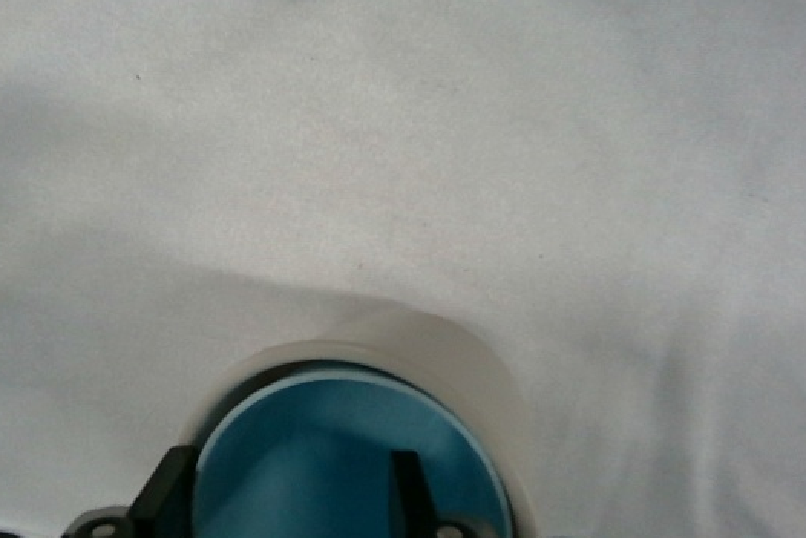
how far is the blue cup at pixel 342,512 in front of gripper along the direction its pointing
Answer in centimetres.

Projected onto the approach axis, the distance from the fingertips to the blue cup at pixel 342,512 comes to 0.7cm.

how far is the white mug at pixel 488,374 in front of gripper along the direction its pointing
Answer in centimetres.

Projected onto the approach axis, the distance from the fingertips to the white mug at pixel 488,374 comes to 5.5cm.

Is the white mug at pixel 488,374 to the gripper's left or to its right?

The white mug at pixel 488,374 lies to the gripper's right.

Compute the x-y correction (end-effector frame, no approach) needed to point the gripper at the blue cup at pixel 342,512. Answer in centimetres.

Aligning the claw with the blue cup at pixel 342,512 in the tool frame takes 1.4cm to the right and 0.8cm down.

